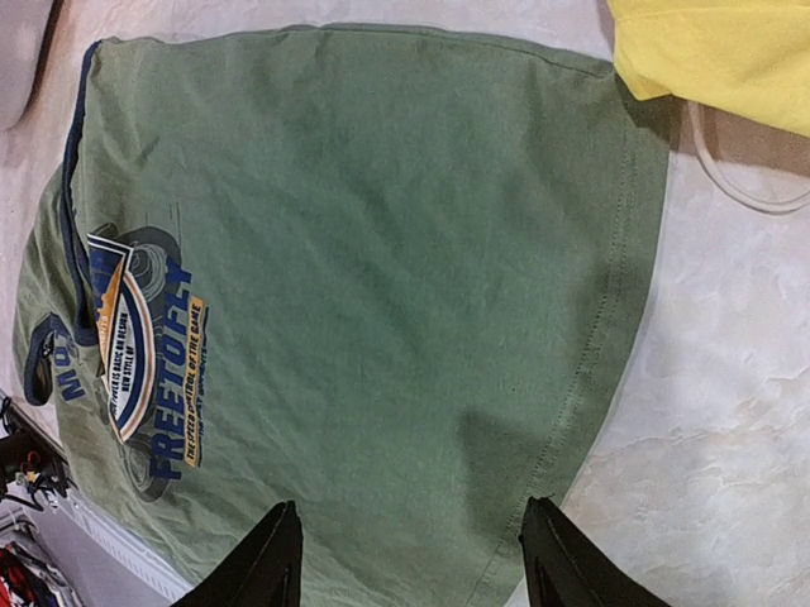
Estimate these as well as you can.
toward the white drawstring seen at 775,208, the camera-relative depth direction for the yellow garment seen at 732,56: farther
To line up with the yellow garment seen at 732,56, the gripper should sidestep right.
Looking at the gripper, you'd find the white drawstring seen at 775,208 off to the right in this shot.
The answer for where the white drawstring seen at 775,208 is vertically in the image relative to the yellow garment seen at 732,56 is down.
